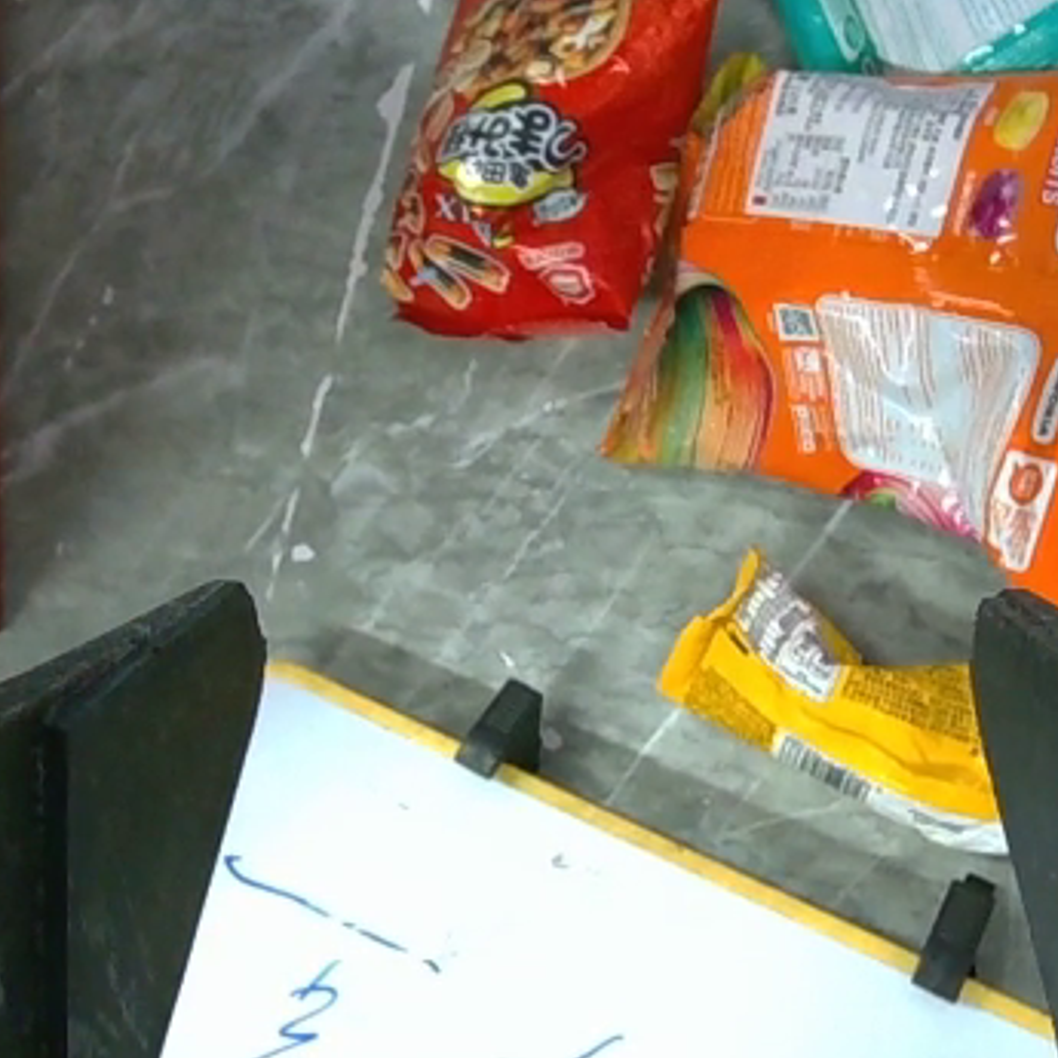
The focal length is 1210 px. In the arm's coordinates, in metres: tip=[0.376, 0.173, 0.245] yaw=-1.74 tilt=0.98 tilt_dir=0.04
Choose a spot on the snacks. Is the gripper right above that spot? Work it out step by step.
Snacks: at (946, 317)
Going straight down, the gripper lands at: (871, 561)
Error right in the picture ~ 0.028 m
Error up in the picture ~ 0.063 m
Picture right, in the arm's axes = (cos(yaw), sin(yaw)) = (cos(-1.74), sin(-1.74)) = (-0.168, -0.986)
Picture up, in the arm's axes = (-sin(yaw), cos(yaw)) = (0.986, -0.168)
Move = error right * picture right + error up * picture up = 0.028 * (-0.168, -0.986) + 0.063 * (0.986, -0.168) = (0.057, -0.038) m
Target = tip + move = (0.376, 0.173) + (0.057, -0.038) = (0.433, 0.135) m
Distance to move = sqrt(0.057**2 + (-0.038)**2) = 0.069 m
Lined up (within 0.02 m)? 0.069 >= 0.02, so no
